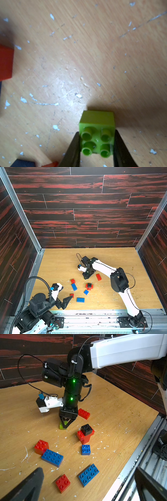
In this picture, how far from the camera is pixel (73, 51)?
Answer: Roughly 88 mm.
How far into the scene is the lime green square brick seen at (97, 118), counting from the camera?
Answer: Estimated at 87 mm.
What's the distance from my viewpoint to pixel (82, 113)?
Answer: It's roughly 92 mm from the lens.
